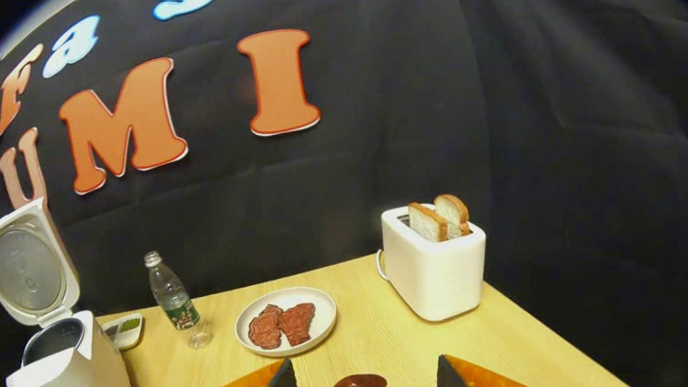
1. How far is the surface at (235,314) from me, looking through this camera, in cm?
About 58.2 centimeters.
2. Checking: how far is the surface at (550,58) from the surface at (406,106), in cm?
They're about 41.0 centimeters apart.
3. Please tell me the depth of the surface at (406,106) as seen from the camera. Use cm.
The depth is 71.7 centimeters.
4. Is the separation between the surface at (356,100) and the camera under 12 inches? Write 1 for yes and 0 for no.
0
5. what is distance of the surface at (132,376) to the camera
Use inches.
Around 14.3 inches.
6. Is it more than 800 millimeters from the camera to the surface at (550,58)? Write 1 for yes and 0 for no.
0
